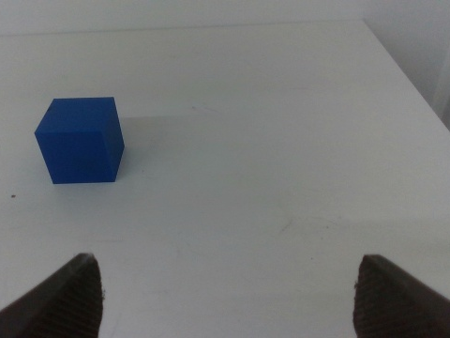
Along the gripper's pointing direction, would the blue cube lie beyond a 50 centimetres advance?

nope

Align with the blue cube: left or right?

In this image, the blue cube sits on the gripper's left.

